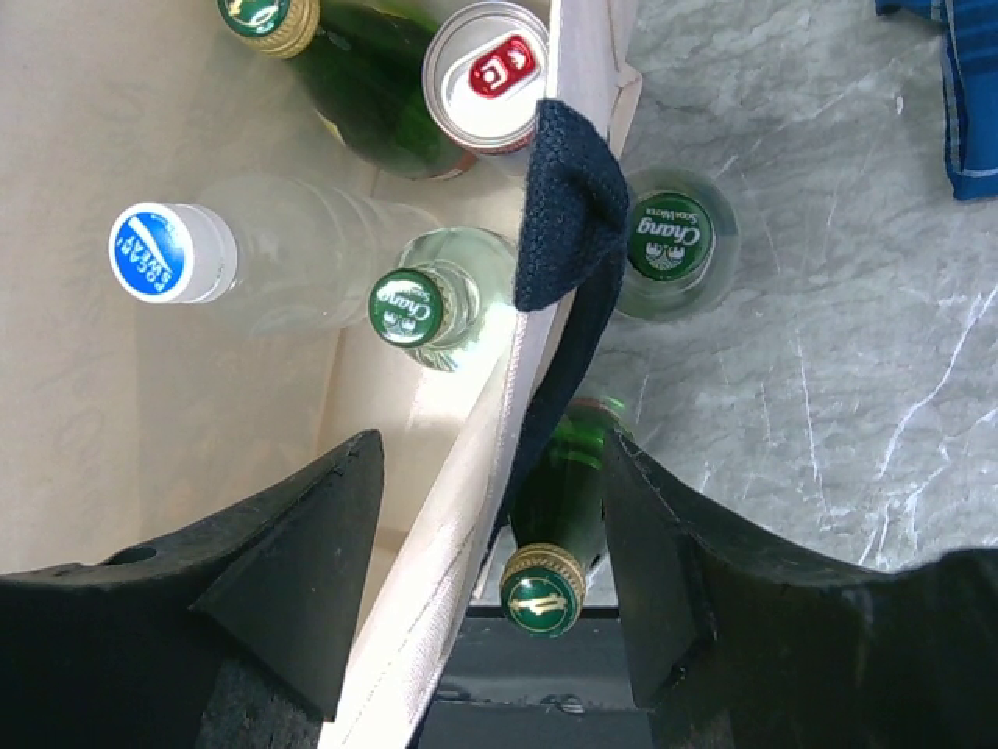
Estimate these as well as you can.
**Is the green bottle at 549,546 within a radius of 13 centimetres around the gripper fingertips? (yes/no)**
yes

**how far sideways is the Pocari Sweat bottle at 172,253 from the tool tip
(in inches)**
Estimate: 3.7 inches to the left.

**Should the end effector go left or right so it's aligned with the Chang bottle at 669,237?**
For the Chang bottle at 669,237, it's right.

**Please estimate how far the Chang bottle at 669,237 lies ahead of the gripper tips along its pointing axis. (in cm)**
The Chang bottle at 669,237: 6.9 centimetres.

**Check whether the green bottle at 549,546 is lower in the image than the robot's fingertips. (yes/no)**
Yes.

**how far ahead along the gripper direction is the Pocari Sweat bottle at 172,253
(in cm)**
5.9 centimetres along the approach axis.

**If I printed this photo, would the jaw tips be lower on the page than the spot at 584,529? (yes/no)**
No.

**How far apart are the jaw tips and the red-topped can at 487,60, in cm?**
Something like 15.3 centimetres.

